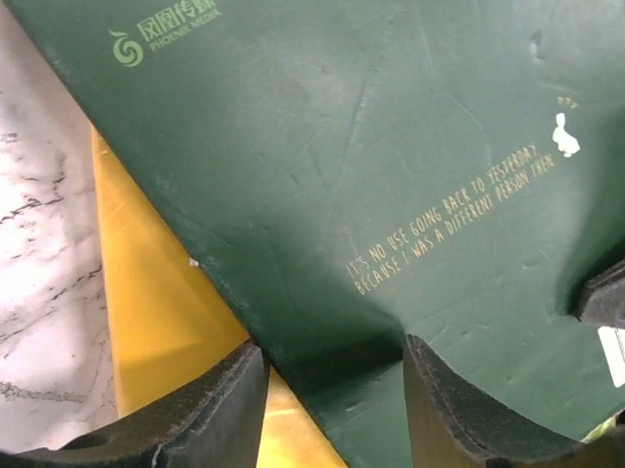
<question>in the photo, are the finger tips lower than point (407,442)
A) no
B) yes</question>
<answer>A) no</answer>
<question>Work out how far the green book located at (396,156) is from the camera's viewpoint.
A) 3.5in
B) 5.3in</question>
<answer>B) 5.3in</answer>
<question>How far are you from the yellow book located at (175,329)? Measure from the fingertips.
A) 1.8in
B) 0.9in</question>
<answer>A) 1.8in</answer>
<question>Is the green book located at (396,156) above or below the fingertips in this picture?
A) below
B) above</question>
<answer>B) above</answer>
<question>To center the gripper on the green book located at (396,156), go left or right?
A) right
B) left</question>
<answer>A) right</answer>
